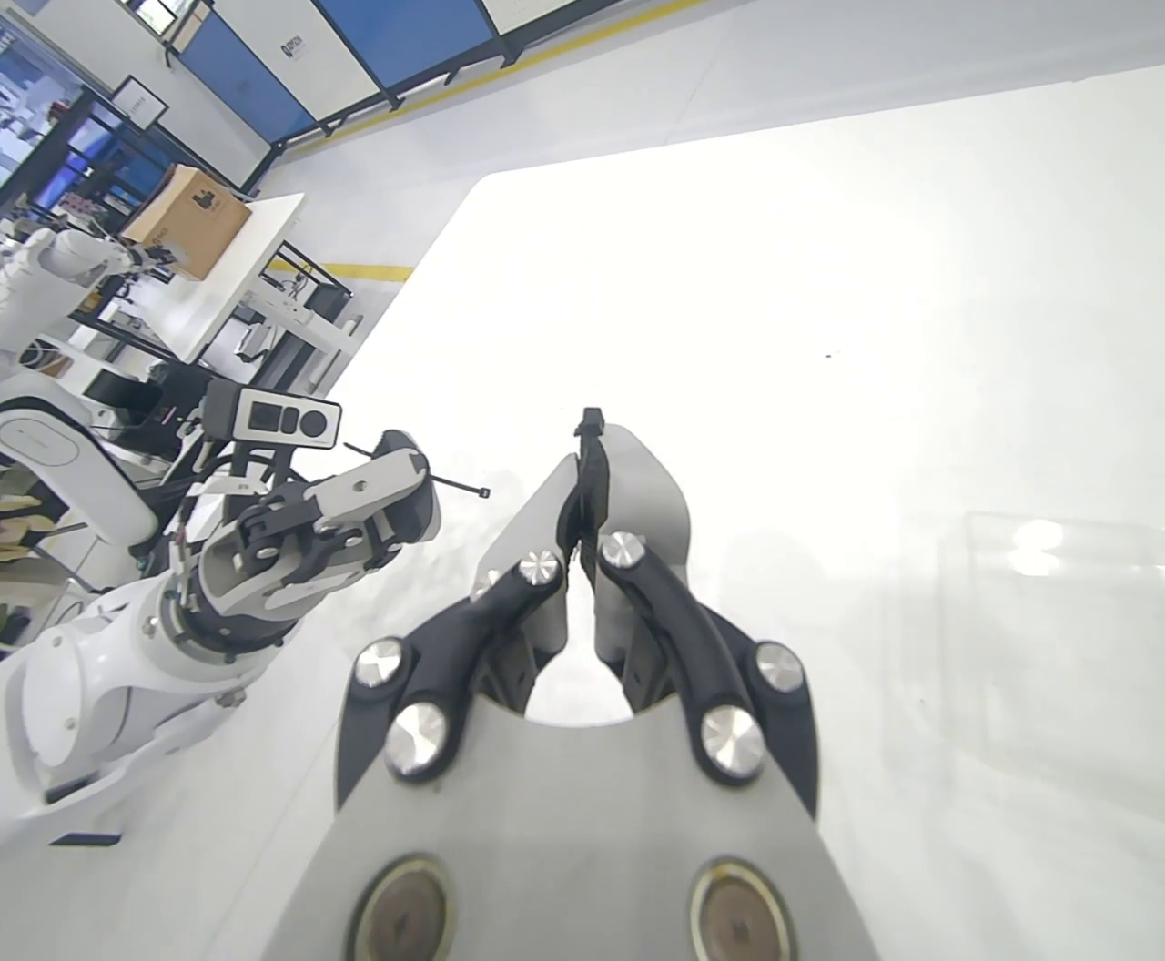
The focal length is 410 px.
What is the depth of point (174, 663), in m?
0.221
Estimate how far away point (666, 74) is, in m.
1.685
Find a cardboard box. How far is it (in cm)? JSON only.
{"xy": [186, 218], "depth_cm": 128.5}
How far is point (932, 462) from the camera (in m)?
0.221
